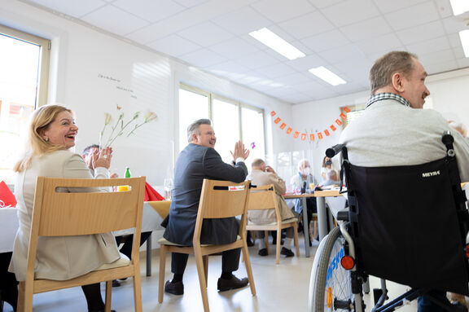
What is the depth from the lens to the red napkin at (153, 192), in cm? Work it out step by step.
Edge pixels: (144, 199), (165, 199)
True size parallel to the image plane ≈ 15.9 cm
Size in pixels = 165 − 144 = 21 px
Focal length ≈ 330 px
Depth = focal length × true size ÷ size in pixels = 330 × 15.9 ÷ 21 = 249.9 cm
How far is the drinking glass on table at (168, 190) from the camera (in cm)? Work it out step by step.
Edge pixels: (168, 178), (167, 200)
True size parallel to the image plane ≈ 18.8 cm
Size in pixels = √((168 − 167)² + (200 − 178)²) = 22 px
Depth = focal length × true size ÷ size in pixels = 330 × 18.8 ÷ 22 = 282.0 cm
